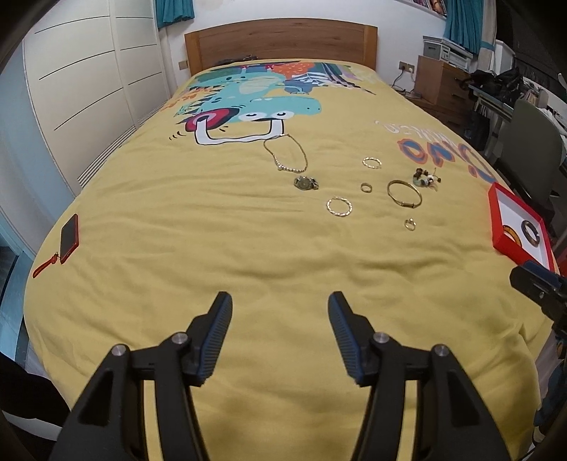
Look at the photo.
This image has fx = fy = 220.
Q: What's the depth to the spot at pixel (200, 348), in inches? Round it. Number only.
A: 3
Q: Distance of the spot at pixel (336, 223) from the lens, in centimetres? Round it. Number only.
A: 30
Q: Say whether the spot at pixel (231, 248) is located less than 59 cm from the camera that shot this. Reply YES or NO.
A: YES
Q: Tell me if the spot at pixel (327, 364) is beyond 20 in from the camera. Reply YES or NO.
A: NO
